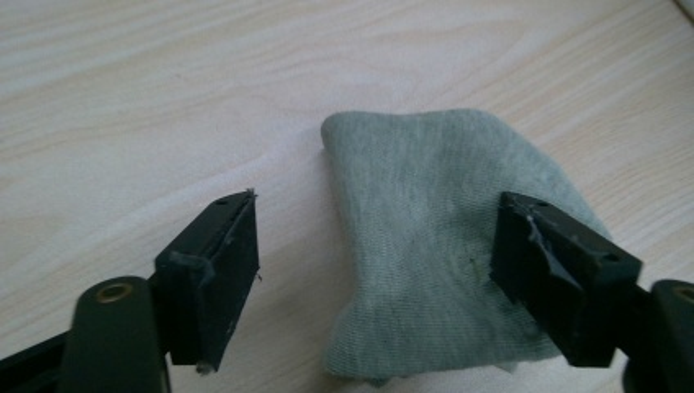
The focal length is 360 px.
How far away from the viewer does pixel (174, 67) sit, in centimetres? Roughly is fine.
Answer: 14 centimetres
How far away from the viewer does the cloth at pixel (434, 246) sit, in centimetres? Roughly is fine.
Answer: 11 centimetres
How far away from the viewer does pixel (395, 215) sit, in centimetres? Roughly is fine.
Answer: 11 centimetres
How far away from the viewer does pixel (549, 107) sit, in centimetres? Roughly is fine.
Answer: 15 centimetres
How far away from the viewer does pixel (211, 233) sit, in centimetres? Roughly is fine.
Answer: 7 centimetres
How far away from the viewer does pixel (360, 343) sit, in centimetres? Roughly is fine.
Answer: 9 centimetres
